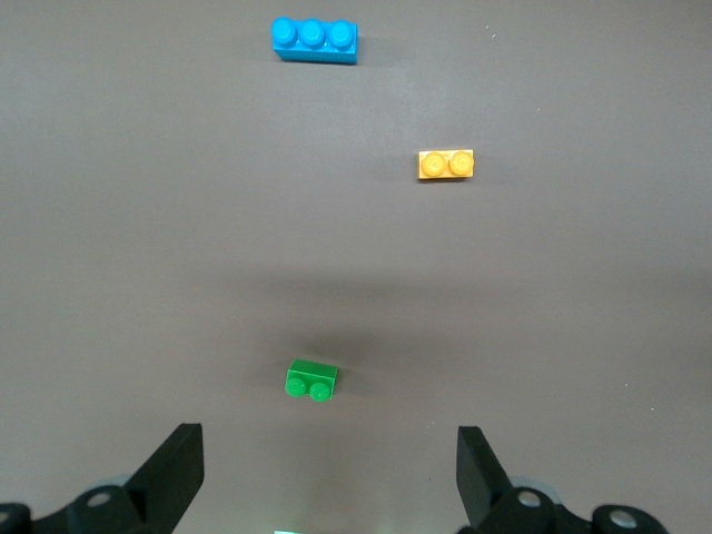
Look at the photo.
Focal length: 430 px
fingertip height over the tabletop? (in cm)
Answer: 40.6
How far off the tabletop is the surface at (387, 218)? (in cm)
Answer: 0.0
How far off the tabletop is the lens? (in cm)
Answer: 55.3
